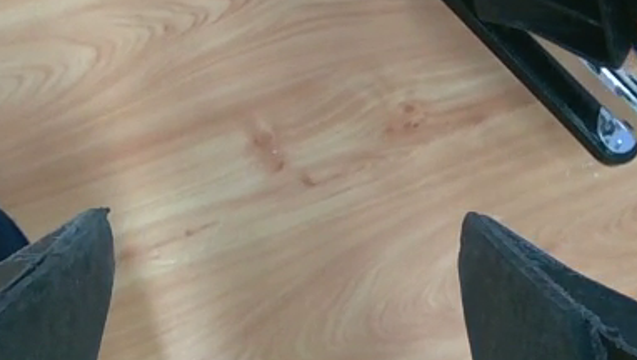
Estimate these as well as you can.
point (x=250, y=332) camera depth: 0.417 metres
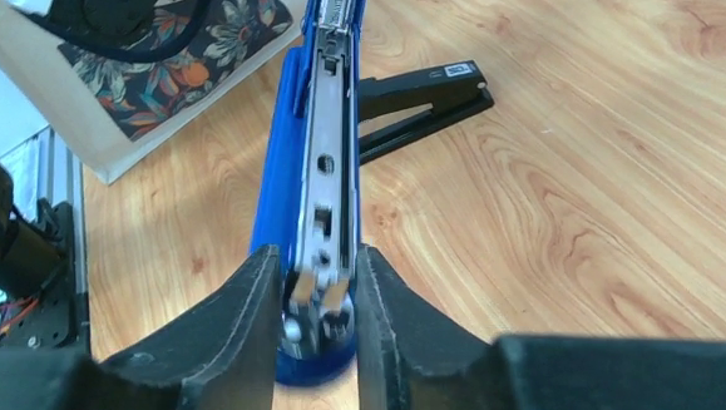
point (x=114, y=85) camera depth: 0.529 metres
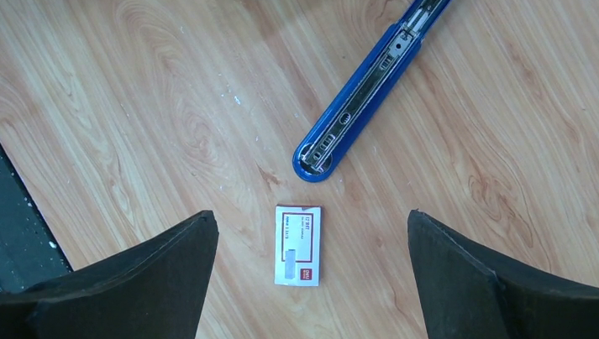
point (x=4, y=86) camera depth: 0.336 metres
